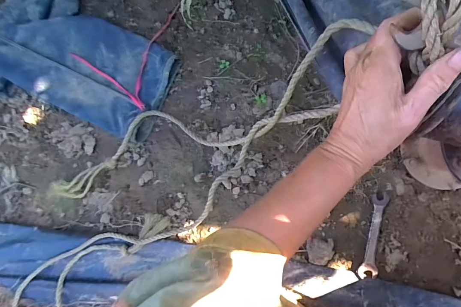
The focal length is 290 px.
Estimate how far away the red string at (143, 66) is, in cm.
60.2
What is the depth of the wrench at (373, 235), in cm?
53.9
